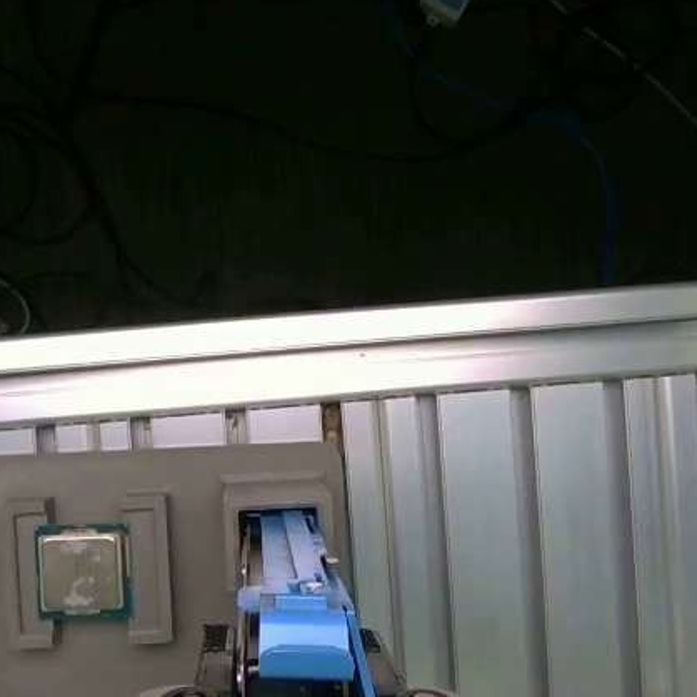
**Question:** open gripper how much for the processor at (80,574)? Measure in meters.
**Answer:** Close to 0.037 meters.

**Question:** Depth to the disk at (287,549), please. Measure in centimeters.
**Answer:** The camera is 18.8 centimeters from the disk at (287,549).

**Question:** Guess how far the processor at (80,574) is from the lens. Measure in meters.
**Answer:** Maybe 0.258 meters.

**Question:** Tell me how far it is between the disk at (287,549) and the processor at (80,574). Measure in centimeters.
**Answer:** roughly 10.9 centimeters

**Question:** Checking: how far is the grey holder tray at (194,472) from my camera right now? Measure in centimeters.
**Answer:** I'd say 27.0 centimeters.

